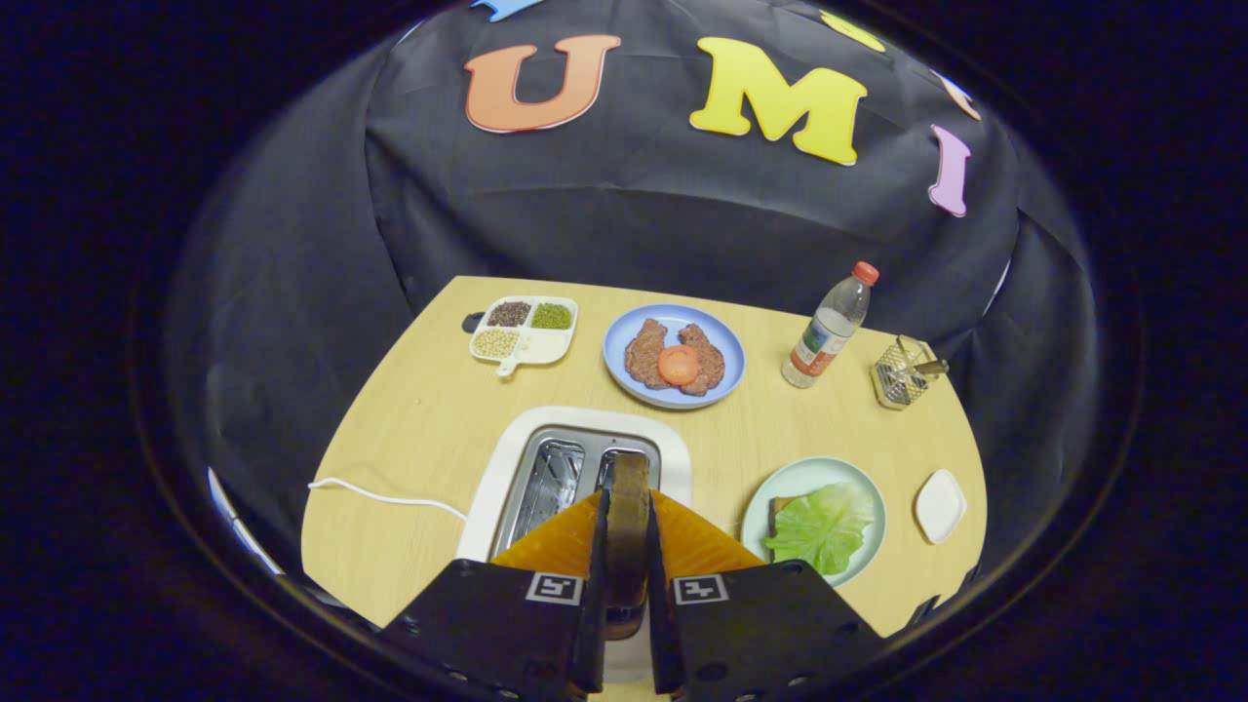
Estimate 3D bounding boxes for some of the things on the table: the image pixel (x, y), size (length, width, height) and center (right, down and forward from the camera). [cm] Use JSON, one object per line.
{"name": "white divided tray", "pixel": [533, 346], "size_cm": [15.5, 12.5, 2.3], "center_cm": [-14.8, -1.1, 45.2]}

